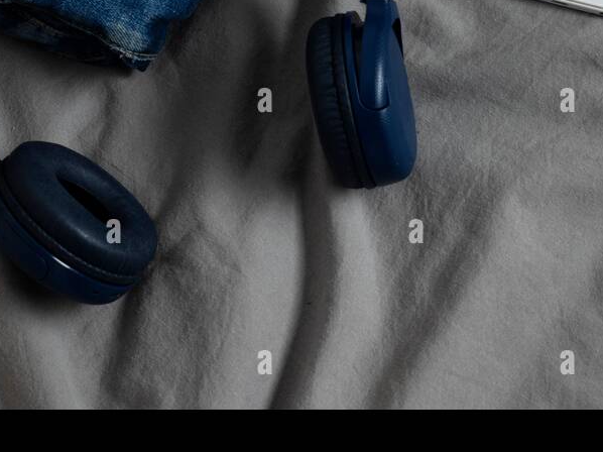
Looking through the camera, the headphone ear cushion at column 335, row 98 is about 0.675 m away.
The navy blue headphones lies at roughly 0.693 m from the camera.
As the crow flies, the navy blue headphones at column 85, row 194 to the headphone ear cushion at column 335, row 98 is 0.109 m.
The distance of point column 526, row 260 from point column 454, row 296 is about 0.033 m.
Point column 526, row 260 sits 0.715 m from the camera.
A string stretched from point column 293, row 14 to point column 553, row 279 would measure 0.160 m.
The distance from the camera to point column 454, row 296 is 0.710 m.
